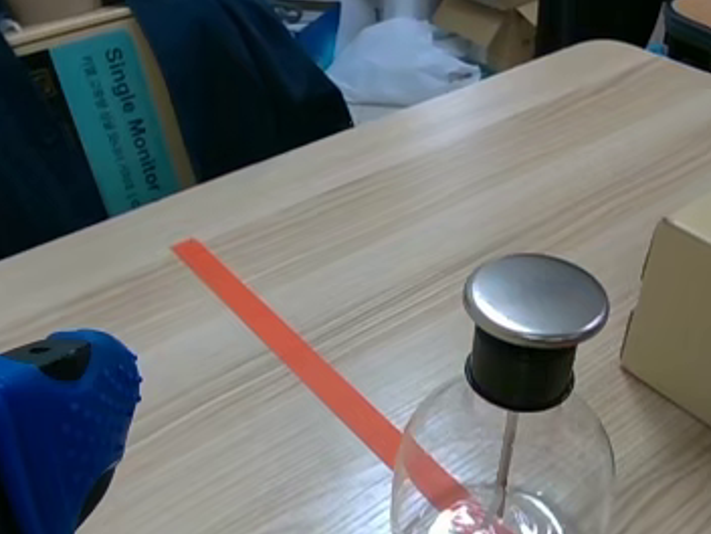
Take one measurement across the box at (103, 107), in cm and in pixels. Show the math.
Actual size ≈ 8.2 cm
Endpoints: (68, 127), (160, 76)
Apparent size = √((160 − 68)² + (127 − 76)²) = 105 px
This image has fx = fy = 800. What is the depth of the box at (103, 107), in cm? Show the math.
Depth = focal length × actual size ÷ apparent size = 800 × 8.2 ÷ 105 = 62.5 cm
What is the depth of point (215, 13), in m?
0.633
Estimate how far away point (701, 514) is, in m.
0.386
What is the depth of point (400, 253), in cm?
54.4
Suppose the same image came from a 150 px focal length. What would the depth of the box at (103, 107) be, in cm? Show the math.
Depth = focal length × actual size ÷ apparent size = 150 × 8.2 ÷ 105 = 11.7 cm
